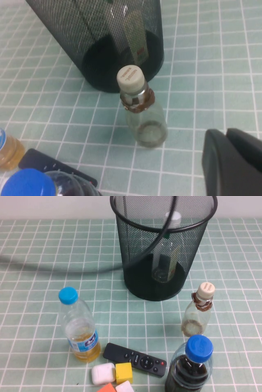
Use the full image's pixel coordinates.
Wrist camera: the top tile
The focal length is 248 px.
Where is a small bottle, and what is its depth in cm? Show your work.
Pixel: (141, 114)
Endpoints: (125, 110), (157, 102)
Size in the image = √((157 - 125)² + (110 - 102)²) = 33 px
True size ≈ 4.5 cm
Depth = focal length · true size / size in the image = 248 · 4.5 / 33 = 33.8 cm
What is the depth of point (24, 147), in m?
0.506
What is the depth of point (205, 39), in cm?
53.5
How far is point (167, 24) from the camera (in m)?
0.601
